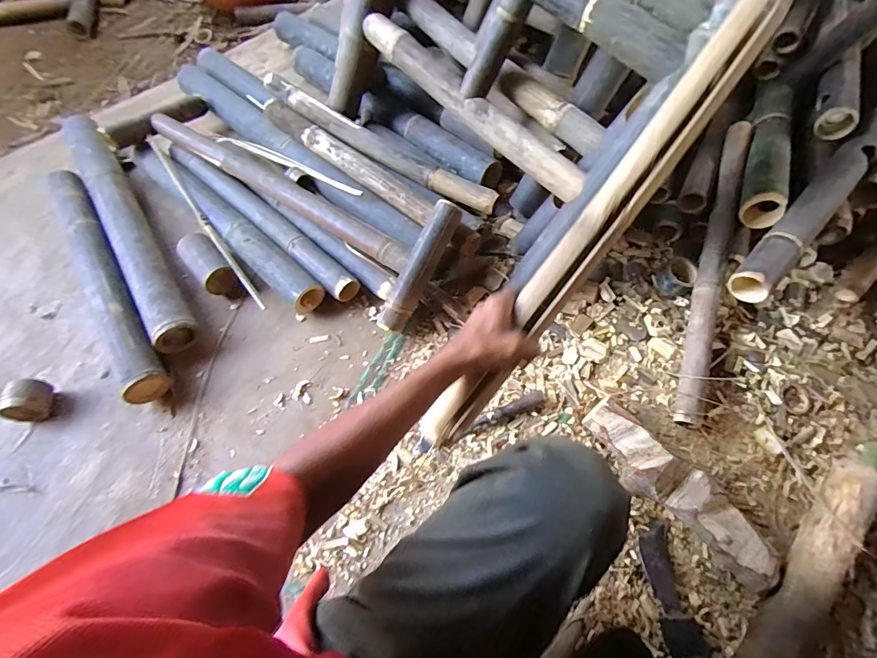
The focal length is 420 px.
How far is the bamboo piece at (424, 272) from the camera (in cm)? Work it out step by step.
Edges: (452, 202), (388, 331)
Real span: about 27.9 cm
Span in the image = sqrt((452 - 388)^2 + (331 - 202)^2) = 144 px
Depth = focal length * real span / span in the image = 420 * 27.9 / 144 = 81.4 cm
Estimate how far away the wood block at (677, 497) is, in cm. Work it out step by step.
Edges: (586, 415), (780, 575)
Real span: about 40.9 cm
Span in the image = sqrt((780 - 586)^2 + (575 - 415)^2) = 251 px
Depth = focal length * real span / span in the image = 420 * 40.9 / 251 = 68.4 cm
